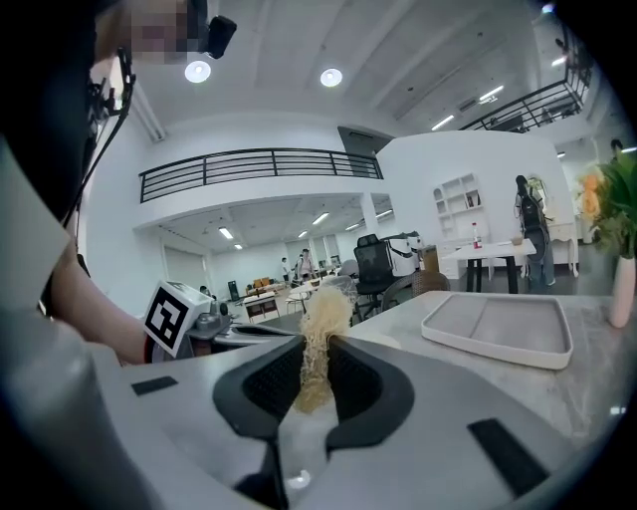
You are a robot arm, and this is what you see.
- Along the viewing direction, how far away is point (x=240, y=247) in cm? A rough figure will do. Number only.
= 522
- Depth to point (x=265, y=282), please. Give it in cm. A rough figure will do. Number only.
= 545
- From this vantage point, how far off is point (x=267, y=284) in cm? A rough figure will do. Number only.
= 548
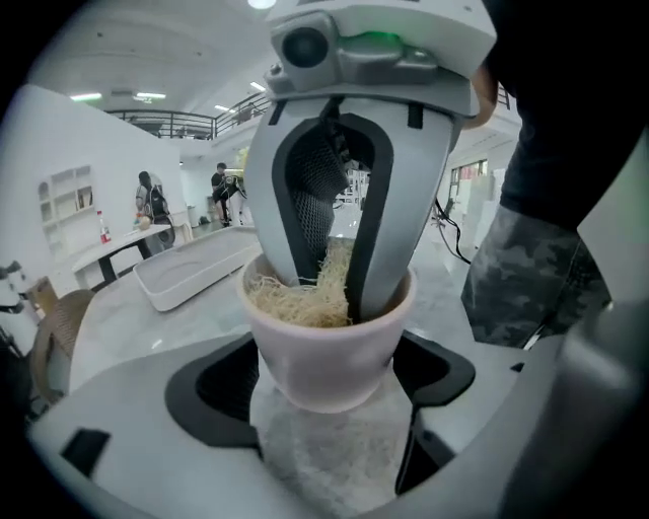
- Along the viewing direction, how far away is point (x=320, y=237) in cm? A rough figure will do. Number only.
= 9
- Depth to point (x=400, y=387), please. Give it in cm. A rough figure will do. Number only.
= 9
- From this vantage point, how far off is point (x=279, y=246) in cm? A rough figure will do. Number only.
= 8
